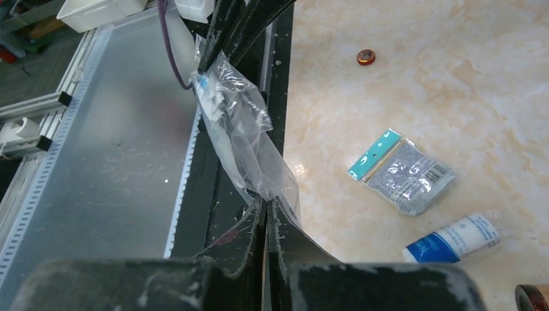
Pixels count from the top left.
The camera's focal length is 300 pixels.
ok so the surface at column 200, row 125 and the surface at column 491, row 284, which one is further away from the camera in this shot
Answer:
The surface at column 200, row 125.
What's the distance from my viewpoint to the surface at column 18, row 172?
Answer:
About 669 mm.
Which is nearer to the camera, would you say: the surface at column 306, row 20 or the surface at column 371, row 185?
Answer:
The surface at column 371, row 185.
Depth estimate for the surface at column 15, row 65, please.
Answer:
About 3163 mm.
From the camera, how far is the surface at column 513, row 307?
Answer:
About 266 mm.
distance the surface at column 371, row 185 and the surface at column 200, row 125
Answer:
About 294 mm.
